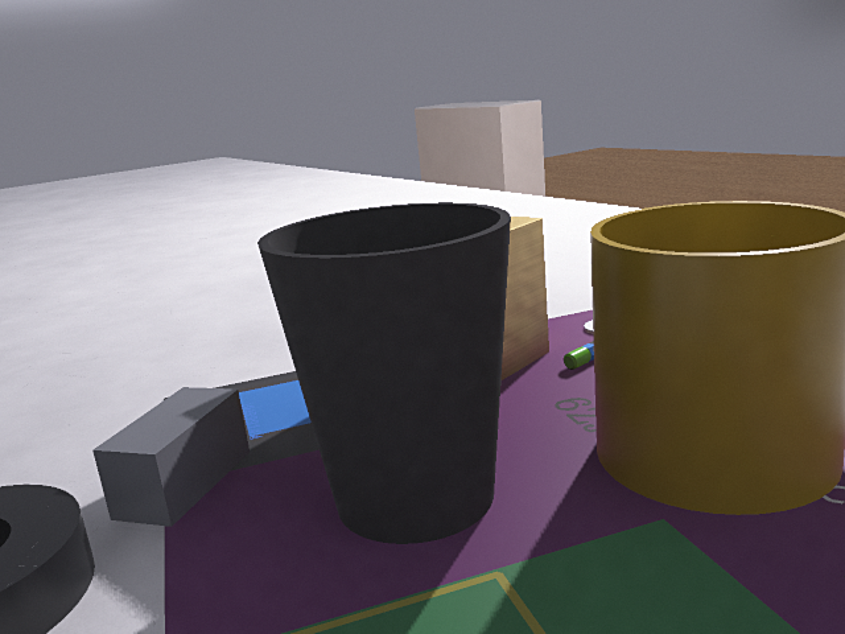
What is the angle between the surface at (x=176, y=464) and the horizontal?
90°
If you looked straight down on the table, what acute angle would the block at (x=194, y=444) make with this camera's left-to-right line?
73°
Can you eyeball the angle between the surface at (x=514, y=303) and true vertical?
0°
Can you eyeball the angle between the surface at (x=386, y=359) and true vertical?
7°
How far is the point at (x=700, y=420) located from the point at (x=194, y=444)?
166 mm
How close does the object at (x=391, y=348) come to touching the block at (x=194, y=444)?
46 mm
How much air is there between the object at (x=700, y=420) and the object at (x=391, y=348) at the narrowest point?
29 mm
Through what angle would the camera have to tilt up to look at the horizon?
18°
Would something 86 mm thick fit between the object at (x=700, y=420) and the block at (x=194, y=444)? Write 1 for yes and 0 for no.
1
